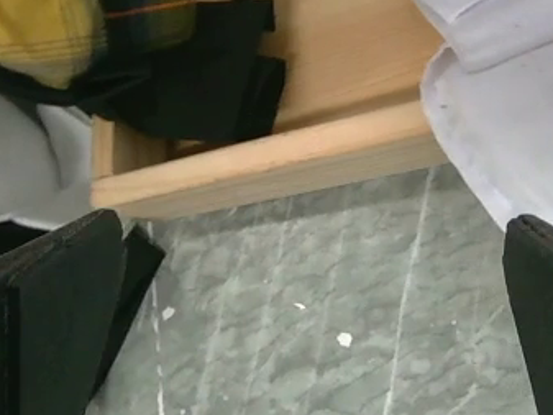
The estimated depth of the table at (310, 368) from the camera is 324mm.
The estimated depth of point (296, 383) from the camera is 327mm.
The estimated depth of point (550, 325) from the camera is 115mm.
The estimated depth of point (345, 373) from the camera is 314mm.
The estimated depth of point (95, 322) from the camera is 141mm.
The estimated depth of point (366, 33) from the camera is 329mm.
